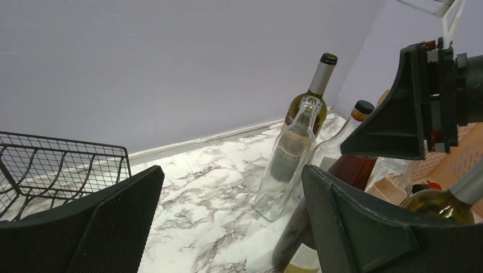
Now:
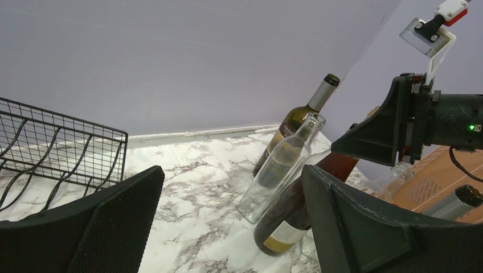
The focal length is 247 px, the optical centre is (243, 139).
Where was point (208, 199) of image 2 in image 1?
[222, 202]
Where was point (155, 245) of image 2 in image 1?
[172, 253]
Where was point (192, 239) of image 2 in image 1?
[208, 243]
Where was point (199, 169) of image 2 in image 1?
[212, 173]
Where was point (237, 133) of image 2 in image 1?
[251, 132]
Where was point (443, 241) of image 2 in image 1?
on the gripper
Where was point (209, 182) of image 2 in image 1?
[223, 184]
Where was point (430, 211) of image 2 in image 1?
[460, 185]
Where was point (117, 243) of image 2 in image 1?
on the gripper
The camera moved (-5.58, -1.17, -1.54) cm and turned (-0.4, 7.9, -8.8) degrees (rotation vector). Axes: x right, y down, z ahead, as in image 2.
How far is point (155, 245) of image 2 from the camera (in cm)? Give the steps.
Match in image 1: (172, 253)
Lens distortion: small
Corrected for the turn = (172, 253) rotated by (0.4, -7.9, 8.8) degrees = (116, 242)
Disparity in x = 116 - 155 = -39 px
Pixels from centre = 116 - 243 = -127 px
Depth = (focal length × move right - pixels from centre × move ahead) / disparity = (247 × (-5.58) - (-127) × (-1.54)) / (-39) = (-1378.26 - 195.58) / (-39) = -1573.84 / (-39) = 40.4 cm
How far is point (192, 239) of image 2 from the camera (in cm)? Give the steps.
Match in image 1: (208, 243)
Lens distortion: small
Corrected for the turn = (208, 243) rotated by (0.4, -7.9, 8.8) degrees = (157, 235)
Disparity in x = 157 - 192 = -35 px
Pixels from centre = 157 - 243 = -86 px
Depth = (focal length × move right - pixels from centre × move ahead) / disparity = (247 × (-5.58) - (-86) × (-1.54)) / (-35) = (-1378.26 - 132.44) / (-35) = -1510.7 / (-35) = 43.2 cm
